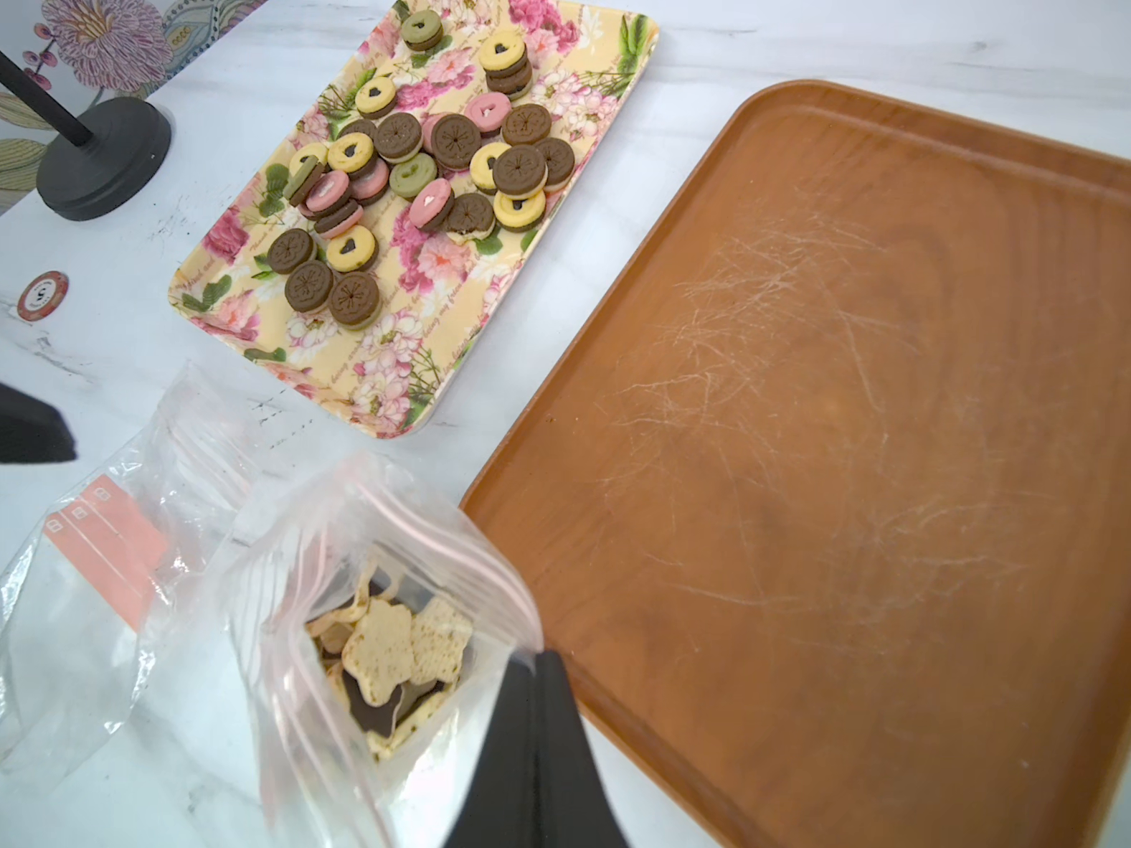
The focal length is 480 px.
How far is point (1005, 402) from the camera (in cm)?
19.4
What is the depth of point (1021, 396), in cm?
19.4
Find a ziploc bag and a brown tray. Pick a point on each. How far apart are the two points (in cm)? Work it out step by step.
Ziploc bag: at (136, 530), depth ~ 25.2 cm
Brown tray: at (844, 491), depth ~ 19.5 cm
Offset across the image ~ 33.5 cm
Depth offset = 25.2 - 19.5 = 5.7 cm
Total distance = sqrt(offset across the image**2 + depth offset**2) = sqrt(33.5**2 + 5.7**2) = 34.0 cm
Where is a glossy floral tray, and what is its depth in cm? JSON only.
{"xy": [375, 374], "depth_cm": 26.7}
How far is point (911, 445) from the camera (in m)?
0.196
